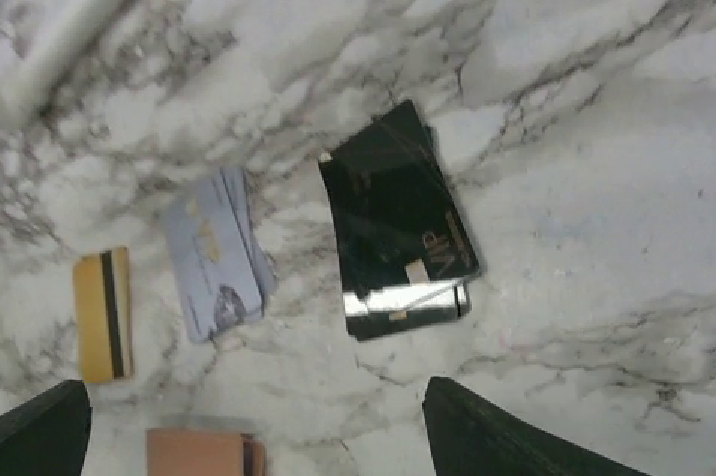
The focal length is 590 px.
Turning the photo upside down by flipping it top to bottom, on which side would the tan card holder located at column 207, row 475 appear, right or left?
left

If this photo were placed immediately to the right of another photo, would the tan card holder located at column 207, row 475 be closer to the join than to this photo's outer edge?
yes

